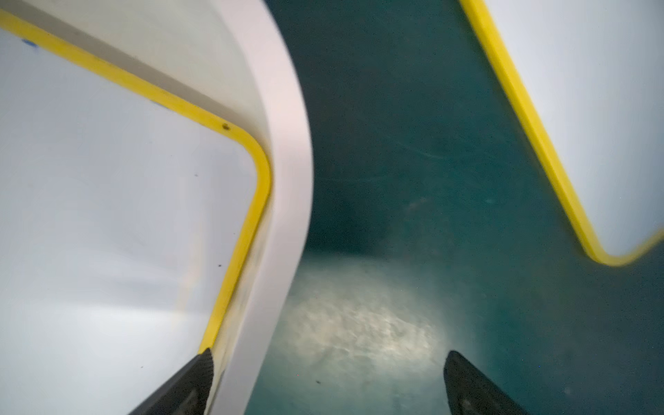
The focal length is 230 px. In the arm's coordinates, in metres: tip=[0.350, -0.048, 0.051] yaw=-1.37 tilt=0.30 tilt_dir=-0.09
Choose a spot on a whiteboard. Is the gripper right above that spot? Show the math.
Whiteboard: at (128, 189)
Going straight down, the gripper lands at: (322, 298)
Error right in the image ≈ -0.088 m
Error up in the image ≈ 0.061 m
Image right, in the arm's axes = (cos(yaw), sin(yaw)) = (cos(-1.37), sin(-1.37)) = (0.199, -0.980)
Image up, in the arm's axes = (-sin(yaw), cos(yaw)) = (0.980, 0.199)
Move = error right × image right + error up × image up = -0.088 × (0.199, -0.980) + 0.061 × (0.980, 0.199) = (0.042, 0.098) m
Goal = tip + move = (0.350, -0.048) + (0.042, 0.098) = (0.392, 0.050) m
Distance to move = √(0.042² + 0.098²) = 0.107 m
Lined up (within 0.02 m)? 0.107 ≥ 0.02, so no
